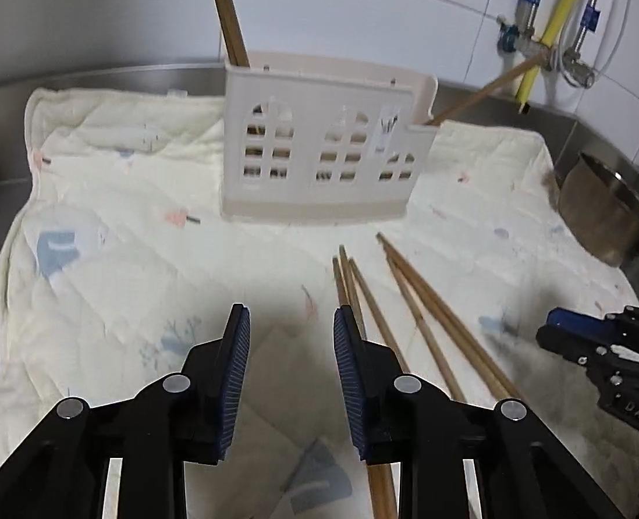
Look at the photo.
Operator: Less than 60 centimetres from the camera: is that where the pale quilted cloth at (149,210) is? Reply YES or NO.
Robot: YES
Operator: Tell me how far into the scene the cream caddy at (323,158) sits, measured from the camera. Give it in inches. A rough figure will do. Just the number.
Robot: 11
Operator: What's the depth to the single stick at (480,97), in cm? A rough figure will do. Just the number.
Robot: 26
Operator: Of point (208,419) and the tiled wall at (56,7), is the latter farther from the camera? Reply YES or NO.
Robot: YES
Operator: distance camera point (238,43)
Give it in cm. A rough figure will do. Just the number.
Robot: 20
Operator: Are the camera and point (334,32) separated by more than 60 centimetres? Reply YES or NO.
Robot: NO
